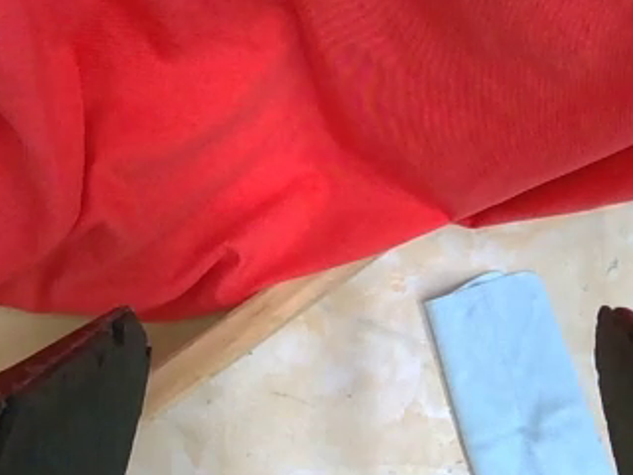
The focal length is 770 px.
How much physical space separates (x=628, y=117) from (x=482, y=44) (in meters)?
0.05

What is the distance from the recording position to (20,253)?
0.27m

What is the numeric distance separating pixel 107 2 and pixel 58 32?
1.9 cm

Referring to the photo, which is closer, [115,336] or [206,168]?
[115,336]

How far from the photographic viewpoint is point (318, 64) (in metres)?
0.27

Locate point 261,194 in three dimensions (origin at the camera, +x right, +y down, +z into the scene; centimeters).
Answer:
(-2.1, -1.7, 30.7)

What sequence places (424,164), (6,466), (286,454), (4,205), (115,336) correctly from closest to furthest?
(6,466), (115,336), (4,205), (424,164), (286,454)

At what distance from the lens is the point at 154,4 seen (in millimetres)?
257

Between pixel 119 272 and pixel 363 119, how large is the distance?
110 mm

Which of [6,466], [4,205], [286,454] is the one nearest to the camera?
[6,466]

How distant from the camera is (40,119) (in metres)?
0.24

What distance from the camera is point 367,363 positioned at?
0.36 m

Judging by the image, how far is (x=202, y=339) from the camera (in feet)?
0.96

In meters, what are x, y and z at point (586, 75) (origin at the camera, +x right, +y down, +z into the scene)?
(0.079, -0.047, 0.220)

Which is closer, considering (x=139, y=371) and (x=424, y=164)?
(x=139, y=371)

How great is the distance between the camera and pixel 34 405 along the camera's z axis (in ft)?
0.34

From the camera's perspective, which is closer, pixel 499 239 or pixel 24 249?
pixel 24 249

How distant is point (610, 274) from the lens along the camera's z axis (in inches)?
15.26

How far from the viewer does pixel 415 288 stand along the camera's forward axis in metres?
0.37

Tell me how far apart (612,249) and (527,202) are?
0.14 metres

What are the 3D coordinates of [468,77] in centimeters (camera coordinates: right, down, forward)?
(4.9, -5.1, 24.4)

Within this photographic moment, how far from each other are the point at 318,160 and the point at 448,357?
4.70 inches

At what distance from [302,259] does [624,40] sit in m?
0.15
